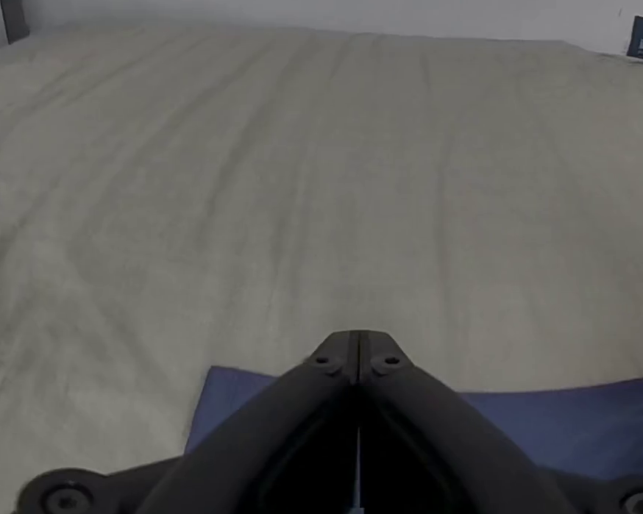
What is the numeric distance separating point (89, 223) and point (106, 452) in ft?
0.670

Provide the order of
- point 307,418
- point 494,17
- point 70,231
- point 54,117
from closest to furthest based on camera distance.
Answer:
point 307,418 < point 70,231 < point 54,117 < point 494,17

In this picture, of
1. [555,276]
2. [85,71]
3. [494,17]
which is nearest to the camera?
[555,276]

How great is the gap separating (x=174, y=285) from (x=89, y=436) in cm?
12.2

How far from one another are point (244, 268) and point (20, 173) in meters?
0.301

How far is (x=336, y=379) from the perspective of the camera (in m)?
0.094

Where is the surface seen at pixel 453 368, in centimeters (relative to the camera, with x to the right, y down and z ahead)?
(7.9, 7.1, 24.7)

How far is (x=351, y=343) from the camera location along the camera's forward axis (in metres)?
0.112

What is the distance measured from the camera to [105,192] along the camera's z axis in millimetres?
366

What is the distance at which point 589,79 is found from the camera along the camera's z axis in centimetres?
61.3

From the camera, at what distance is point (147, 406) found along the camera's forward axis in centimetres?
22.7

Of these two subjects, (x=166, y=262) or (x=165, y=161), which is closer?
(x=166, y=262)

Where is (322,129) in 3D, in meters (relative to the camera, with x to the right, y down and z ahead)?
(0.000, -0.145, 0.459)

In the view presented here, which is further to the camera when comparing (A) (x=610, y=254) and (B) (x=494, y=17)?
(B) (x=494, y=17)

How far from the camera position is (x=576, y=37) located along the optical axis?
0.801m

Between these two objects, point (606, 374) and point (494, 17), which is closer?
point (606, 374)

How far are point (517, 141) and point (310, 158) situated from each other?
0.246 metres

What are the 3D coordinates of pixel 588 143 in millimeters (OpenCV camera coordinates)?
(333, -126, 435)

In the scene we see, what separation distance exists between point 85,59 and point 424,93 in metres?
0.647

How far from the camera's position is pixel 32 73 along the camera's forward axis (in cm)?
61.9

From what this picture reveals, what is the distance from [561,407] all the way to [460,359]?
0.070 meters

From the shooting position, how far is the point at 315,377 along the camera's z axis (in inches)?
3.73

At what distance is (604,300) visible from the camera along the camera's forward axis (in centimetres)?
27.2
